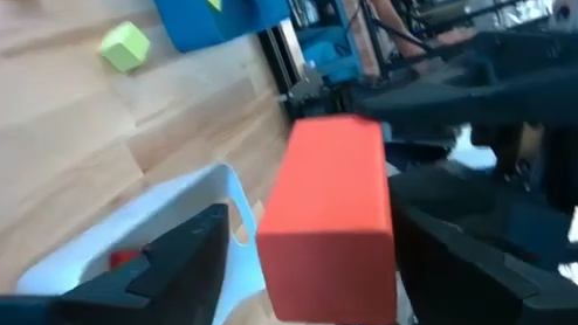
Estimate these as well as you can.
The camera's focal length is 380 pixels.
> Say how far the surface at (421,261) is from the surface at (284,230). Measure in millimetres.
It's about 34 millimetres.
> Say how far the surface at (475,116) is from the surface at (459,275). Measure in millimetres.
It's about 85 millimetres.
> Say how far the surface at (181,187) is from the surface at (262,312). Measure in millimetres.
It's about 275 millimetres.
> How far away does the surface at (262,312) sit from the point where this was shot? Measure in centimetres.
Somewhere near 50.8 centimetres.
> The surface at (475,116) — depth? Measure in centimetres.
Its depth is about 14.1 centimetres.
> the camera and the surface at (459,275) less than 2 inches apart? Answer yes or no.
No
